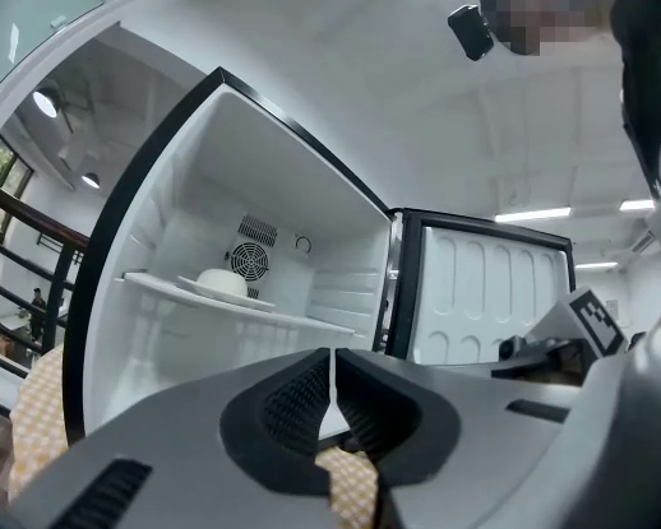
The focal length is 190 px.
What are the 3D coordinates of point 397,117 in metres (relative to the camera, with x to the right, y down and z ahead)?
(0.920, -1.980, 2.151)

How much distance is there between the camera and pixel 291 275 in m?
0.456

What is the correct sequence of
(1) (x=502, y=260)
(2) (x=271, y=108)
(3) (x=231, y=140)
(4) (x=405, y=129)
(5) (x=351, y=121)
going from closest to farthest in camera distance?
(2) (x=271, y=108) → (3) (x=231, y=140) → (1) (x=502, y=260) → (5) (x=351, y=121) → (4) (x=405, y=129)

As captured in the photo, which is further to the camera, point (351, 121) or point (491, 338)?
point (351, 121)

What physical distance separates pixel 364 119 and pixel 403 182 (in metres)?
1.105

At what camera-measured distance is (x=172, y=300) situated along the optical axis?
0.284m

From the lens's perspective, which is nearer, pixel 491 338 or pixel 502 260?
pixel 491 338

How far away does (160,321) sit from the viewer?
26.5cm

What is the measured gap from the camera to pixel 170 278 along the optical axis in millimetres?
279

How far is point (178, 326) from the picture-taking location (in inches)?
11.25

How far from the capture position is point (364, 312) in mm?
357

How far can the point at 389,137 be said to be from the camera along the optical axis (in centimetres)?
236.9

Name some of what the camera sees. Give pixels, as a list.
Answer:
- plate [225, 295]

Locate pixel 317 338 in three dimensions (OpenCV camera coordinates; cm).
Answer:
(-2.9, 16.5, 41.4)

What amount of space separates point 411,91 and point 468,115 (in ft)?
2.728

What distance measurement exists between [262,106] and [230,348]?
1.380 feet

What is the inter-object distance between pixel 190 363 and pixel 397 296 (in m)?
0.400

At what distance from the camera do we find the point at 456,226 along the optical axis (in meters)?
0.335
